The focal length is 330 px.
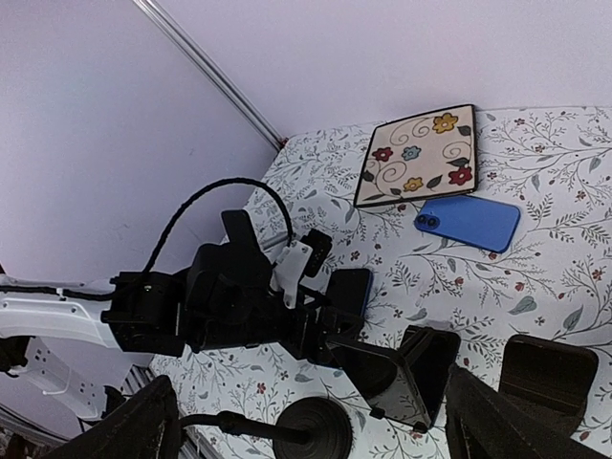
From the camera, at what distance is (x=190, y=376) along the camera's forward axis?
553 millimetres

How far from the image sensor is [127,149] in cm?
66.1

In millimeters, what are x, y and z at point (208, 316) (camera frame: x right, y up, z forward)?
(-93, -83, 292)

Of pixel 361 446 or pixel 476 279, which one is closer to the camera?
pixel 361 446

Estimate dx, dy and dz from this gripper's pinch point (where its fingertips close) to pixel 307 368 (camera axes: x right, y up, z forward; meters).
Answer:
(-0.001, -0.143, 0.332)

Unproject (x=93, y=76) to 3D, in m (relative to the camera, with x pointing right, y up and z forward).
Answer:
(-0.486, 0.345, 0.573)

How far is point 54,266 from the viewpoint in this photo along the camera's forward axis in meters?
0.563

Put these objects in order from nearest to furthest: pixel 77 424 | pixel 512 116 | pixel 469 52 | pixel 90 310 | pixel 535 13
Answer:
pixel 90 310, pixel 535 13, pixel 469 52, pixel 512 116, pixel 77 424

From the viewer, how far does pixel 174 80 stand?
0.713 metres

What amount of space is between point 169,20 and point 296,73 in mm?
369

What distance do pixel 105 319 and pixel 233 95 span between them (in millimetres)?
708

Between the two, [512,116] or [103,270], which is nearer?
[512,116]

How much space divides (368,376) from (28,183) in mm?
726

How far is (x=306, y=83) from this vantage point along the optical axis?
2.237 ft

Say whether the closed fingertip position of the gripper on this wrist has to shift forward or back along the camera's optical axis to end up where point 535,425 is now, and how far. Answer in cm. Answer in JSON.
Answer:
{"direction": "back", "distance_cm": 3.9}

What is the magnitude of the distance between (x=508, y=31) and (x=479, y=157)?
20.6 centimetres

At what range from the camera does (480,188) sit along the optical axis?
16.63 inches

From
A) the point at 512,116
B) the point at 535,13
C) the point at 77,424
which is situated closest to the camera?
the point at 535,13

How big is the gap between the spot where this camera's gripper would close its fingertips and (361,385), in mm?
218

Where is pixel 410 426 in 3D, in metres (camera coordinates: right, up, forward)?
(0.109, -0.210, 0.290)

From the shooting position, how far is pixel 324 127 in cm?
79.3

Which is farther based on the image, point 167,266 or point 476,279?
point 167,266

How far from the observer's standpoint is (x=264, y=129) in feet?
2.937

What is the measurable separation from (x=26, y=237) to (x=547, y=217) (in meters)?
0.921

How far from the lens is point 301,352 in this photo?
0.352 m

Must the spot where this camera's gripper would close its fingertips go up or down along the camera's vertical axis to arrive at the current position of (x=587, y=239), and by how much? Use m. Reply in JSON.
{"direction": "up", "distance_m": 0.039}

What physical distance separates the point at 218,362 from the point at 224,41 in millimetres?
697
